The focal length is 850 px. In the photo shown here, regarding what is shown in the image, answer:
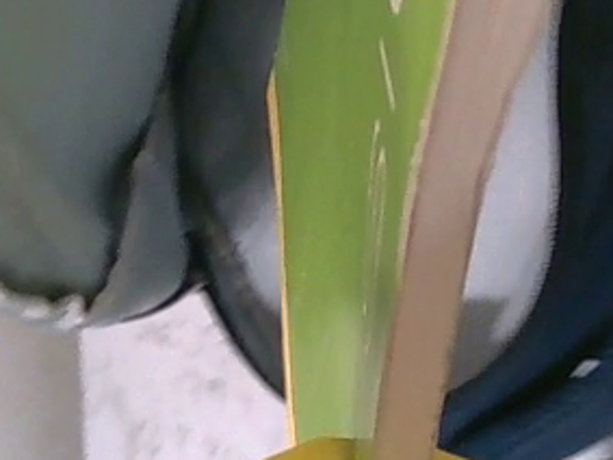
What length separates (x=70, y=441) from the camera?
0.88 m

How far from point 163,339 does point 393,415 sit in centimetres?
62.5

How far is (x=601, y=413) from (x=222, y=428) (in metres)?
0.39

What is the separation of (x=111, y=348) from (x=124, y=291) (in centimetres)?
43.6

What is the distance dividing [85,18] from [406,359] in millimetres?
246

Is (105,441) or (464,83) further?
(105,441)

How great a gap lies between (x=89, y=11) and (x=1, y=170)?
0.06 meters

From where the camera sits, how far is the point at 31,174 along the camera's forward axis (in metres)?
0.29

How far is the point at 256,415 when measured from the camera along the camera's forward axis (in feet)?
1.80

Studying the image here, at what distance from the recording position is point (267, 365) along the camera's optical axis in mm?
387

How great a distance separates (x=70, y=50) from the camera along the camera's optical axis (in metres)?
0.28

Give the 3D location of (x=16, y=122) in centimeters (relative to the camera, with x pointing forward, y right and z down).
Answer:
(27.4, -9.2, -3.5)

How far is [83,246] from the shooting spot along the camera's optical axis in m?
0.32

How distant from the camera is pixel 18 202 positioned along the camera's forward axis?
286mm

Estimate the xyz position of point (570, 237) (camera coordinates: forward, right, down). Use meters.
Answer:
(0.216, 0.069, 0.002)

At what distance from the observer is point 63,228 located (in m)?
0.31

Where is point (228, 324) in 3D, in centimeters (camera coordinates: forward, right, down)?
(41.2, -3.6, 4.4)

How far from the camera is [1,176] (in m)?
0.28

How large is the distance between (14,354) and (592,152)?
76.7 cm

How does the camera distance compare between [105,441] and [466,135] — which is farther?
[105,441]
